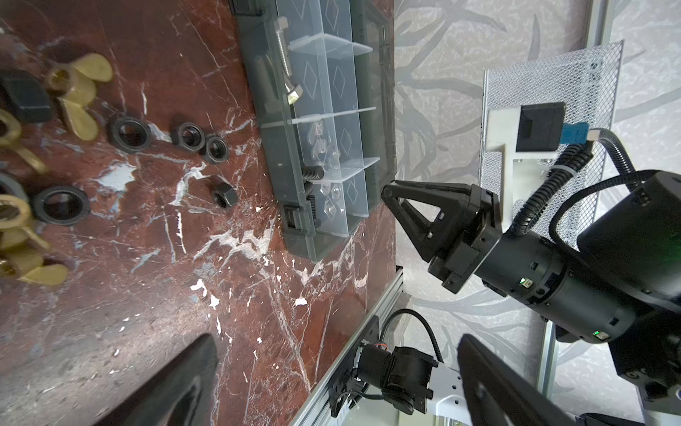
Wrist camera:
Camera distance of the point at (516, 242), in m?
0.196

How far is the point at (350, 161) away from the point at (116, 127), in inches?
10.0

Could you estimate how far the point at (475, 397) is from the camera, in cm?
8.4

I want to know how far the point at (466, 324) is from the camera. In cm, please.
68.2

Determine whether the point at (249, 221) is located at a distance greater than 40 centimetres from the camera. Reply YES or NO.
NO

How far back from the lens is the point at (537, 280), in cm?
19.0

